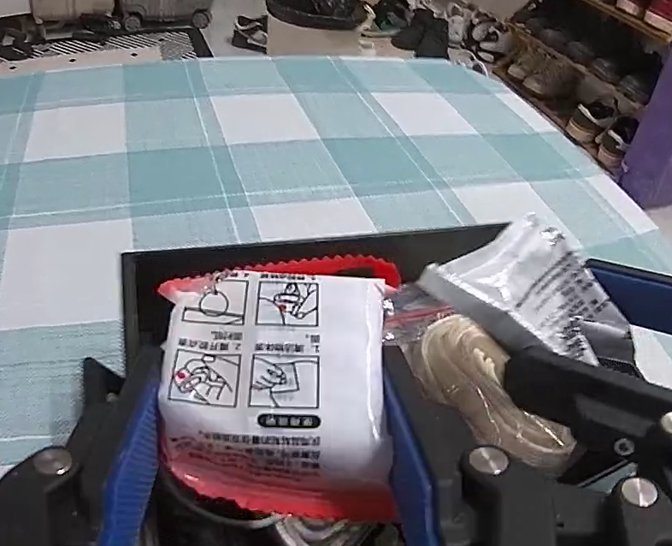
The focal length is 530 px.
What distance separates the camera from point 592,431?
0.113 m

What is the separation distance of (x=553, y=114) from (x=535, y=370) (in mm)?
1678

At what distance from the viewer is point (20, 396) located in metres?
0.198

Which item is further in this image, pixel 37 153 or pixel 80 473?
pixel 37 153

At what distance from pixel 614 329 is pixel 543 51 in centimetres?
181.4

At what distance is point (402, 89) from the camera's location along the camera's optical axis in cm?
48.5

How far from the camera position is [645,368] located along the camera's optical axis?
0.279 metres

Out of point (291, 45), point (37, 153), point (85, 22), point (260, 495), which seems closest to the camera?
point (260, 495)

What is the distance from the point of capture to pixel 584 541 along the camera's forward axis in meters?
0.071

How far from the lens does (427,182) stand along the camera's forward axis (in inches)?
14.77

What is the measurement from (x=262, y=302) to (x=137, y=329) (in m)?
0.058

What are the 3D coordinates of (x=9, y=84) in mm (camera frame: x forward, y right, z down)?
(386, -293, -167)

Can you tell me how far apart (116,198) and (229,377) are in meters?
0.237

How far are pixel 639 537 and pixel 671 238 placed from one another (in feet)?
4.758

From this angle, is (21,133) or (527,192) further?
(527,192)

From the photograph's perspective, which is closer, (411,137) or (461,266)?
(461,266)

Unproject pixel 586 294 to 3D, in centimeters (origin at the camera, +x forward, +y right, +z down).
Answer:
(15.8, 8.2, 0.8)

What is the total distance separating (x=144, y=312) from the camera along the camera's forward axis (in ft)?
0.561

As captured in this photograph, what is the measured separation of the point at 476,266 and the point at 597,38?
163.0 centimetres

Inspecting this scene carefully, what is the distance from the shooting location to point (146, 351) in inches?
4.40

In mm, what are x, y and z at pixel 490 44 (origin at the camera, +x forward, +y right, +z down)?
(1783, 601, -838)

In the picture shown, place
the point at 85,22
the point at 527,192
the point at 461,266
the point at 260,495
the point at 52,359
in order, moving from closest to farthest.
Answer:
the point at 260,495 < the point at 461,266 < the point at 52,359 < the point at 527,192 < the point at 85,22

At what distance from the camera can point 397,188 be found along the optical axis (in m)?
0.363
